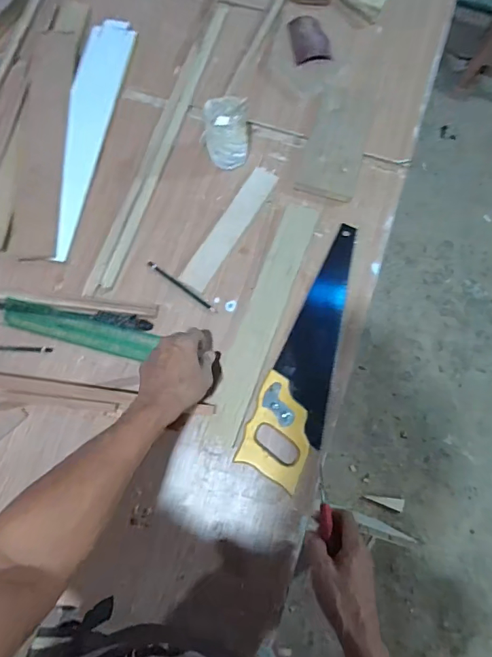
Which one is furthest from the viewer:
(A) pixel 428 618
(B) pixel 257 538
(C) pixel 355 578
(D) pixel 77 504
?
(A) pixel 428 618

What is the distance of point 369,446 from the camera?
4.459 feet

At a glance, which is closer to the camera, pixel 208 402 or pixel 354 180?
pixel 208 402

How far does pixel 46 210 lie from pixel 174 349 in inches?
14.51

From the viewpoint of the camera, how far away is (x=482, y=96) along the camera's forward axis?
1606 mm

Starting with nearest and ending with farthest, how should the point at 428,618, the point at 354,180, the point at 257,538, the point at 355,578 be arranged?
the point at 355,578 < the point at 257,538 < the point at 354,180 < the point at 428,618

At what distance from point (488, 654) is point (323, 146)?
1.386 metres

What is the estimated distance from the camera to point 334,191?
723 millimetres

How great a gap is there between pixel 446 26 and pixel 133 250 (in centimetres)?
69.0

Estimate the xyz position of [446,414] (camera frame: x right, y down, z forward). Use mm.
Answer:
(613, 263, 1365)

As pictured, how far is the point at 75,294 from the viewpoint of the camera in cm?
69.1

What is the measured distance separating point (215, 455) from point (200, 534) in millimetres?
105

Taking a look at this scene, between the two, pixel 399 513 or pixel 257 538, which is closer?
pixel 257 538

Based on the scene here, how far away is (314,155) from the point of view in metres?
0.736

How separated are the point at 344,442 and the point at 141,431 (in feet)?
3.352

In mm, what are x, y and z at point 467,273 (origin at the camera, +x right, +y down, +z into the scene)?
(713, -176, 1441)

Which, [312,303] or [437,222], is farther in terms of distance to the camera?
[437,222]

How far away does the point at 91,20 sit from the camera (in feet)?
2.688

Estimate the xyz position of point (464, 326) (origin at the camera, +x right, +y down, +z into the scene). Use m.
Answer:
(0.695, -0.005, 1.420)

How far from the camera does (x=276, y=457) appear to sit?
62.9cm

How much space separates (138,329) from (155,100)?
0.415 meters

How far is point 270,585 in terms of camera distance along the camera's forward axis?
591 millimetres

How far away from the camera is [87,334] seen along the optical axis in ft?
2.218
